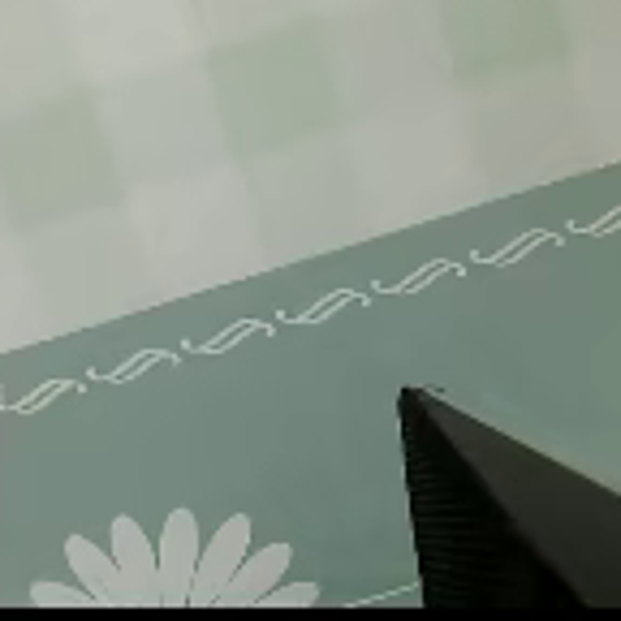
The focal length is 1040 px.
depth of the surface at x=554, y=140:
35.7 cm.
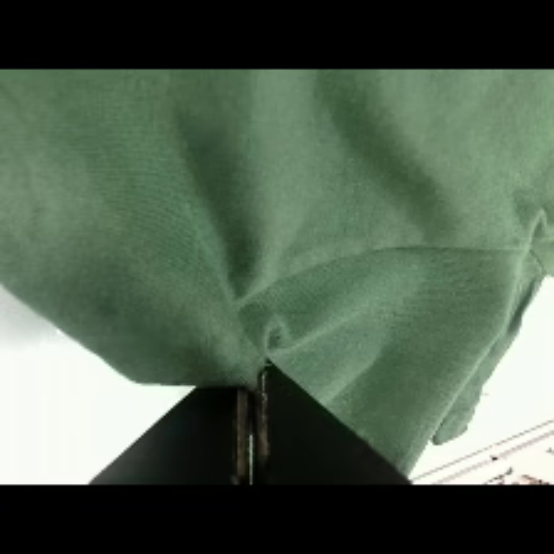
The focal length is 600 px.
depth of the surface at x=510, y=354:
29.6 cm.
